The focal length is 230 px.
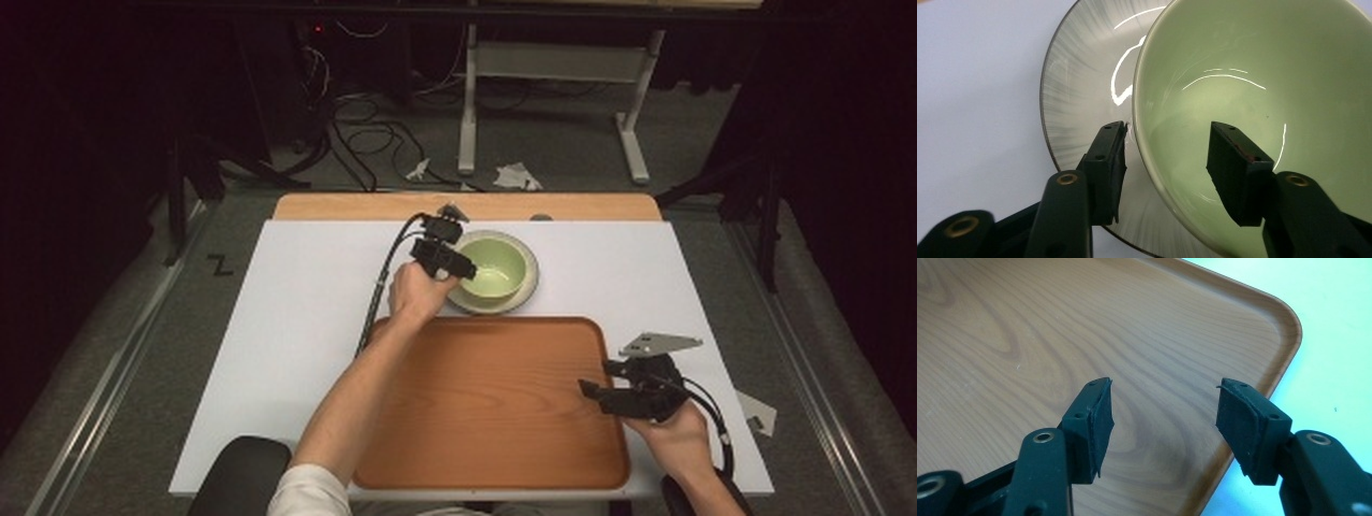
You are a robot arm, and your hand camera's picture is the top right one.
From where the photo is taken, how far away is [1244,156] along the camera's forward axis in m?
0.070

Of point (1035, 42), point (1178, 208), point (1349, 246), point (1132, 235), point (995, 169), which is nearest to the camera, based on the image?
point (1349, 246)

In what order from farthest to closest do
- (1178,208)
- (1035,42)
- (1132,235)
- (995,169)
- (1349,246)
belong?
(1035,42) > (995,169) > (1132,235) > (1178,208) > (1349,246)

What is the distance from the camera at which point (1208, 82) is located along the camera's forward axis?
15.2cm

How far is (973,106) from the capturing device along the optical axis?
0.462ft

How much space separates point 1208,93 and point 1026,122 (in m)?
0.116

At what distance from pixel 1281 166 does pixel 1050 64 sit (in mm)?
146

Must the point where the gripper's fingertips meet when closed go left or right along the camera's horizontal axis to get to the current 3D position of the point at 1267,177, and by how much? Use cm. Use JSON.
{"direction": "right", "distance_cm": 2.7}

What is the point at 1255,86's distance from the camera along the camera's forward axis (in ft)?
0.495

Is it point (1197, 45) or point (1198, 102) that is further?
point (1198, 102)

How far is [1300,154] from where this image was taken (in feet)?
0.451

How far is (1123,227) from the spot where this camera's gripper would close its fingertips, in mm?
45

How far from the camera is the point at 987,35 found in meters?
0.152

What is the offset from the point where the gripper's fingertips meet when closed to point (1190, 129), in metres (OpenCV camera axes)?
(0.019, -0.007, 0.035)

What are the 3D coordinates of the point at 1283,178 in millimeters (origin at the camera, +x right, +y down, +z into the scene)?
(39, 14, 65)

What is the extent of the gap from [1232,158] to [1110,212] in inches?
1.72

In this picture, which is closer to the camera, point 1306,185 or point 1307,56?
point 1306,185

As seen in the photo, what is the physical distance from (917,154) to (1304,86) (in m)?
0.224

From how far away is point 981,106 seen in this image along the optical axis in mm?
141

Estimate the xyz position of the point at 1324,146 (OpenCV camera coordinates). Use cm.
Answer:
(10.0, 1.0, 12.8)

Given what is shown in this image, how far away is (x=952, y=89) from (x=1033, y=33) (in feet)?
0.199

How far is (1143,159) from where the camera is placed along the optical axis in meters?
0.080

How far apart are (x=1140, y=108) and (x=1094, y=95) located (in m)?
0.067

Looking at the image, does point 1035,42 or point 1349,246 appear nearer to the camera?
point 1349,246

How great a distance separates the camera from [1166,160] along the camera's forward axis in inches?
5.49

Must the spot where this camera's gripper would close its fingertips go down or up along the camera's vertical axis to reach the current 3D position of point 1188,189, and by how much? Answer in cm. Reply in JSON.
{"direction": "down", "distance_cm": 2.8}

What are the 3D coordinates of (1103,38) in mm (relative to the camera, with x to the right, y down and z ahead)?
(-26, -58, 148)
